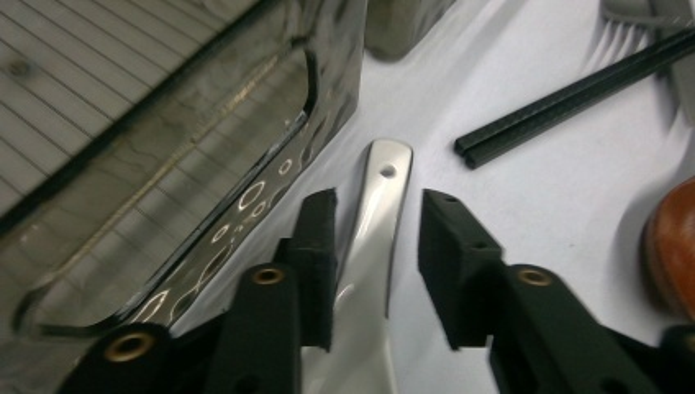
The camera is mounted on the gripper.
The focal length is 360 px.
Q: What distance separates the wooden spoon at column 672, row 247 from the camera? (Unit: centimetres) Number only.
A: 11.7
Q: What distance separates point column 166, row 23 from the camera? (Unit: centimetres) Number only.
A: 16.6
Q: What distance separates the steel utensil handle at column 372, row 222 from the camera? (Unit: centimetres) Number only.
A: 12.0
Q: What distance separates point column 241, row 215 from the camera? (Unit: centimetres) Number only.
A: 11.4
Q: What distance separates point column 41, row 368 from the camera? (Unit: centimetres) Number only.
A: 7.1
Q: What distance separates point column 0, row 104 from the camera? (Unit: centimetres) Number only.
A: 14.5
